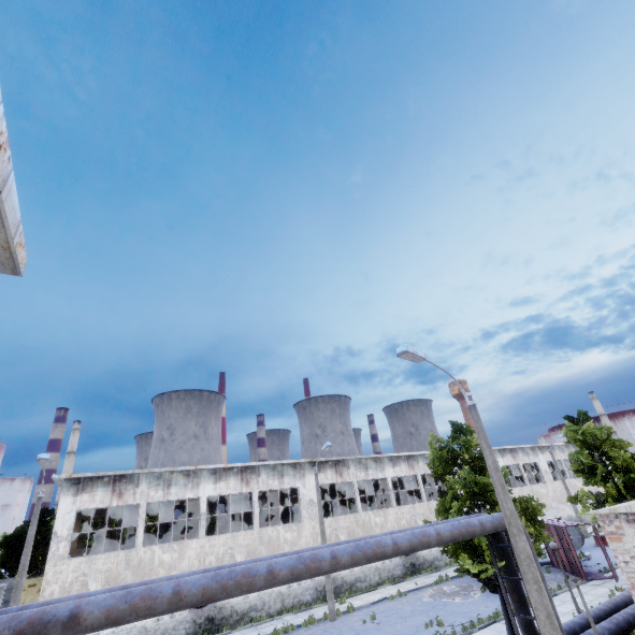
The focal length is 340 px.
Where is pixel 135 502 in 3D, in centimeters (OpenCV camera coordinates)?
(-1247, 1268, 2345)

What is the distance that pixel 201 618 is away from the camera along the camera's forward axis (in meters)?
22.4

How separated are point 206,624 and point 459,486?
19.3 metres

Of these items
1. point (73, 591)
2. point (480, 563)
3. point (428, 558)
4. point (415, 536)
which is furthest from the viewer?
point (428, 558)

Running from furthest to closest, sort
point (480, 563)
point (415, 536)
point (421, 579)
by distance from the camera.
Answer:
point (421, 579)
point (480, 563)
point (415, 536)

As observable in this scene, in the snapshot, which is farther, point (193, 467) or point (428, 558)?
point (428, 558)

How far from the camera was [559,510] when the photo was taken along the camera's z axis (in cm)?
4462

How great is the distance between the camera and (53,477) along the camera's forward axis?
21565 mm

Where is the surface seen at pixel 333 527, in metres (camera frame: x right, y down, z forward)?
(1.31, 17.76, 29.43)

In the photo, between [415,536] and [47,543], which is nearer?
[415,536]

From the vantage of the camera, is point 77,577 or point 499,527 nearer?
point 499,527

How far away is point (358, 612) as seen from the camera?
907 inches

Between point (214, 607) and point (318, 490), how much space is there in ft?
32.3

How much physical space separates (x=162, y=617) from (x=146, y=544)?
61.1ft

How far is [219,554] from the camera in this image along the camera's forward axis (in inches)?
963

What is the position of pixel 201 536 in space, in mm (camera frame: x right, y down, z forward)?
(-8267, 15564, 24430)

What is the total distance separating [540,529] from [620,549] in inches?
103

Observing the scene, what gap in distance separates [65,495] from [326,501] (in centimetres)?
4196

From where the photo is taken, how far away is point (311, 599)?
85.5ft

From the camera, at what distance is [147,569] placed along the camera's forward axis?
872 inches

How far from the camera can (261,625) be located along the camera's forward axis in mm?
22854

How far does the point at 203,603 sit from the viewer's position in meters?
7.73

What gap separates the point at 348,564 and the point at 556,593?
20.7 m
